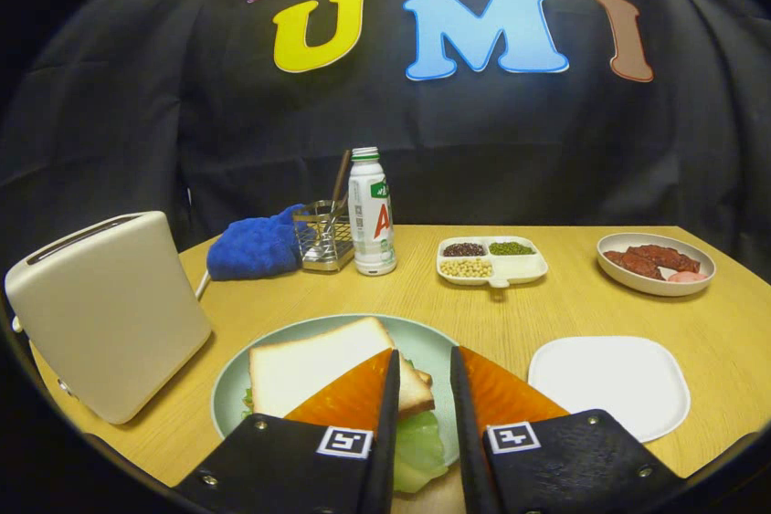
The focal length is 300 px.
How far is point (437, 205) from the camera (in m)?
0.70
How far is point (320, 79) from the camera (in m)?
0.65
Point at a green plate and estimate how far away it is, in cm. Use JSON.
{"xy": [426, 346], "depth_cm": 26.5}
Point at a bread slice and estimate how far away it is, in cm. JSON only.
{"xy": [295, 355], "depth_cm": 18.0}
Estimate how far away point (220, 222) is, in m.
0.88
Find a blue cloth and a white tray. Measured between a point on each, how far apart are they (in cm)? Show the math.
Blue cloth: pixel (255, 247), depth ~ 44.7 cm
White tray: pixel (522, 268), depth ~ 43.2 cm
Gap in the image plane ~ 43.4 cm
Depth gap = 44.7 - 43.2 = 1.5 cm
Distance = sqrt(gap in the image plane**2 + depth gap**2) = sqrt(43.4**2 + 1.5**2) = 43.4 cm
